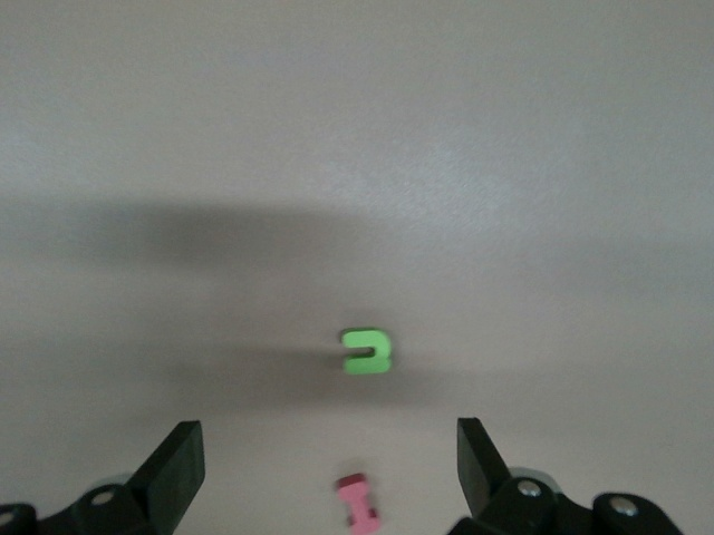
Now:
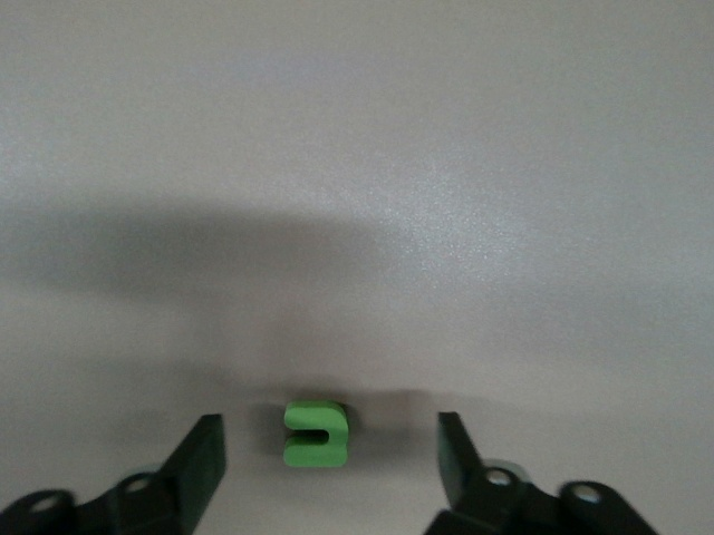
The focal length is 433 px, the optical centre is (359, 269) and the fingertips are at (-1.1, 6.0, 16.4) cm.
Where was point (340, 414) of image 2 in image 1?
[383, 336]
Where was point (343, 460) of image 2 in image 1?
[387, 367]
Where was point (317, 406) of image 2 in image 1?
[364, 331]
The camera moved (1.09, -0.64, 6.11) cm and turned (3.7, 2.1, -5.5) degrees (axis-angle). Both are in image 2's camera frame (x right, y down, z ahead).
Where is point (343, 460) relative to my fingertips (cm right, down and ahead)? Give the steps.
Same point in image 1: (387, 367)
Lens distortion: small
Corrected for the turn = (387, 367) rotated by (-3.7, -2.1, 5.5) degrees = (360, 398)
Disparity in y = 398 - 460 = -62 px
Pixels from centre = 398 - 269 = 129 px
Depth = (focal length * move down - pixels from centre * move ahead) / disparity = (433 * (-0.64) - 129 * 6.11) / (-62) = (-277.12 - 788.19) / (-62) = -1065.31 / (-62) = 17.2 cm
Right of the camera = (x - centre x) * depth / focal length = (343 - 359) * 17.2 / 433 = -0.6 cm
Down from the camera = (y - centre y) * depth / focal length = (460 - 269) * 17.2 / 433 = 7.6 cm
Offset = (right, down, depth) - fingertips = (-0.6, 7.6, 17.2) - (-1.1, 6.0, 16.4) = (0.5, 1.6, 0.8) cm
Between the fingers? maybe
